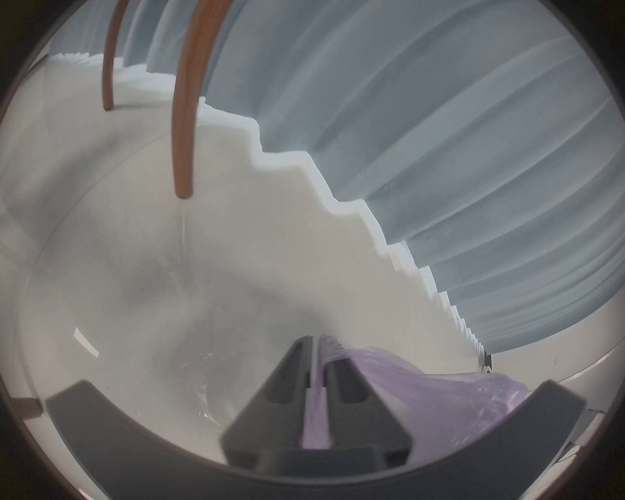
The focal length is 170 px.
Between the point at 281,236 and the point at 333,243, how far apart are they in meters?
0.128

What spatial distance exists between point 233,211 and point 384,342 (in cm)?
41.7

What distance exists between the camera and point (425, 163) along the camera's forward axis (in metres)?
0.340

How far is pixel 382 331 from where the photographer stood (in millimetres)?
357

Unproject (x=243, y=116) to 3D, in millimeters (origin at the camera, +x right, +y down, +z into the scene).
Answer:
(-163, -320, 317)

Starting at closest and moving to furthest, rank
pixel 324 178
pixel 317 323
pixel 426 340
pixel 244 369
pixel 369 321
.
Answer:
pixel 244 369 → pixel 317 323 → pixel 369 321 → pixel 324 178 → pixel 426 340

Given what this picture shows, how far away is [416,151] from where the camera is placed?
0.992 ft

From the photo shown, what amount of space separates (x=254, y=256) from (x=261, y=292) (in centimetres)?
5.5

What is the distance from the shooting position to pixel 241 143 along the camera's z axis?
1.062 feet

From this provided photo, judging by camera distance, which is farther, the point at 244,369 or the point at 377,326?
the point at 377,326

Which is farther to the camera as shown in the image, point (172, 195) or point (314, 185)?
point (314, 185)

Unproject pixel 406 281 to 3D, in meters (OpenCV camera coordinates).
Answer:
(0.315, 0.102, 0.516)

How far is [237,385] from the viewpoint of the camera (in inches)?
6.56

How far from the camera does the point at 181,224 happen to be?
20.1 centimetres

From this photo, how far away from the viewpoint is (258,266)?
25.1 cm

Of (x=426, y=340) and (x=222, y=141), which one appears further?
(x=426, y=340)

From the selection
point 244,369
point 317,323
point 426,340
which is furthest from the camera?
point 426,340

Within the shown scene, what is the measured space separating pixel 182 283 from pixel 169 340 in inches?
2.80

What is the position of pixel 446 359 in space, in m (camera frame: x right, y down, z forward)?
(0.574, 0.464, 0.525)

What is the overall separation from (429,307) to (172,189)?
0.833 meters

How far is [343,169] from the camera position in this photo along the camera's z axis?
36.2 centimetres

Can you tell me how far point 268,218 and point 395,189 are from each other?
34.2 centimetres

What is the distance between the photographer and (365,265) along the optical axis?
0.409 meters
